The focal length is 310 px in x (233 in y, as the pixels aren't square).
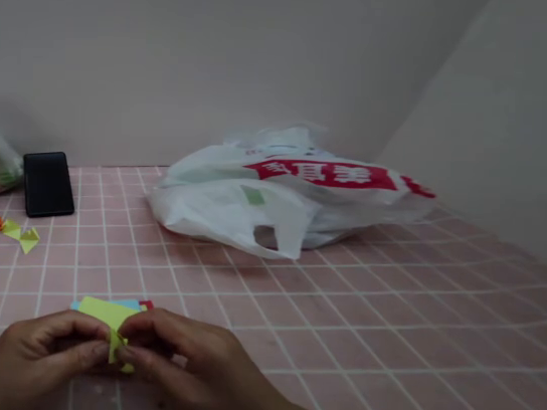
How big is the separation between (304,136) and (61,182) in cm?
44.5

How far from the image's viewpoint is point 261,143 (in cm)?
63.3

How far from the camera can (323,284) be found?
0.465 meters

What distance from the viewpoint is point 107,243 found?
0.398 m

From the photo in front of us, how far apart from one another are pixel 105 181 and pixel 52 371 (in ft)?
1.407

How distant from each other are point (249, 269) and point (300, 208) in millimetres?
116

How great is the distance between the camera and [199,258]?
43.4 cm

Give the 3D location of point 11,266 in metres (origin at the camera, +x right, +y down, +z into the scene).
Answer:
(-0.288, 0.110, 0.304)

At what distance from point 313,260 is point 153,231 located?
20.5 cm

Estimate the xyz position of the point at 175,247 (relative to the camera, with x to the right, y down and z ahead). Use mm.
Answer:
(-115, 78, 438)

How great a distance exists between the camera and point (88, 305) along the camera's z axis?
0.299m

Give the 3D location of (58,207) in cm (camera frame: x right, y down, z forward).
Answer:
(-29.4, 1.1, 41.1)

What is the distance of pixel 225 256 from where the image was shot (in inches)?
17.95

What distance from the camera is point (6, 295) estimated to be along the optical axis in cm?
27.3

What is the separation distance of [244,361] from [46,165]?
0.447 m

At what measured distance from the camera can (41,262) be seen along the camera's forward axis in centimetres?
32.8

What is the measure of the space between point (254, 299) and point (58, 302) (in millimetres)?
218

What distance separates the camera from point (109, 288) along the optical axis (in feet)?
1.109
